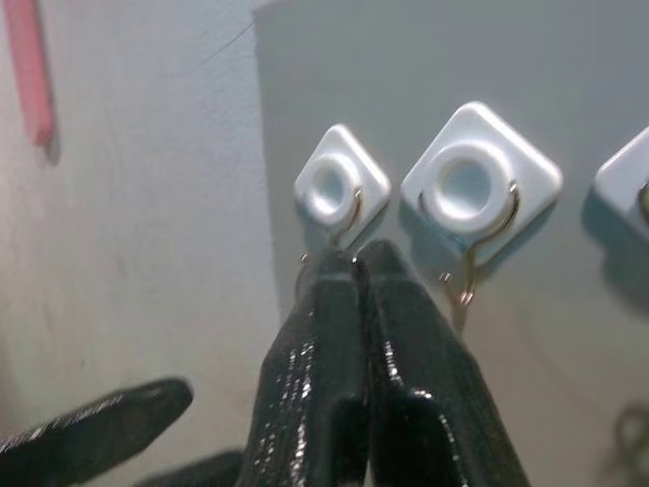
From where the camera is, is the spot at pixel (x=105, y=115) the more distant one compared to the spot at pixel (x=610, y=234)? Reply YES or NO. YES
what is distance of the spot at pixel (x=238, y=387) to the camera 27.6cm
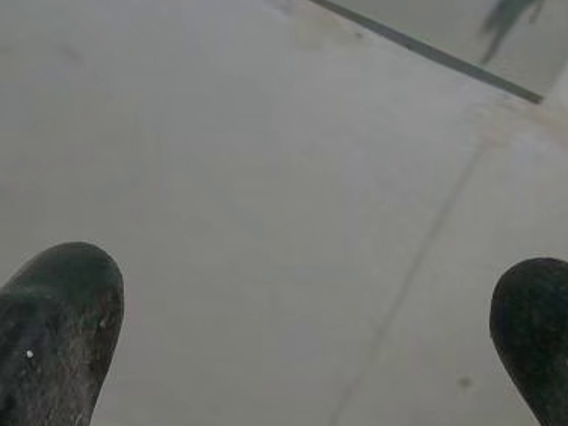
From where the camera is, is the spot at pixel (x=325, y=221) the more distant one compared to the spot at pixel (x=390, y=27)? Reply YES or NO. YES
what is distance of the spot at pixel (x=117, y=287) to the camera 9.8cm
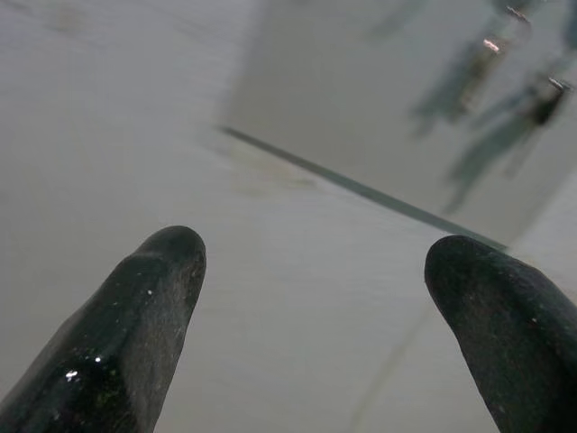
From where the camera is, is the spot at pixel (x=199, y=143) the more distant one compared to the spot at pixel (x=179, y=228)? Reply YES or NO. YES
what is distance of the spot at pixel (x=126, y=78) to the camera 33.7cm
